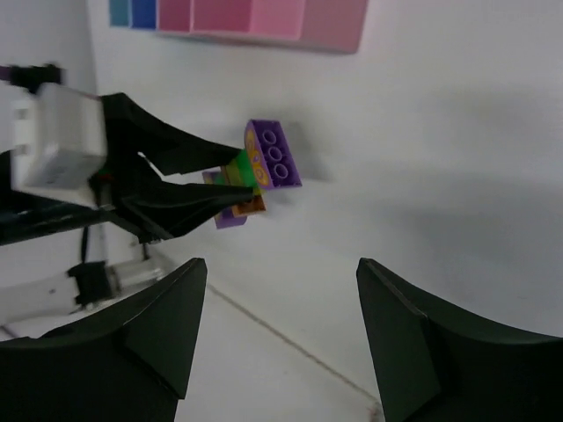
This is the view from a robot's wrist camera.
Query: Moving forward 12 in along where it's aimed, does the hand stay short of the purple end brick at pixel <274, 167>?
A: Yes
B: No
Result: B
Query: How far should the end effector advance along its axis to be level with the narrow pink bin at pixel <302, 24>?
A: 10 in
B: 20 in
C: 7 in
D: 14 in
Result: C
Query: Do we move right or left to line up with the narrow pink bin?
A: right
B: left
Result: A
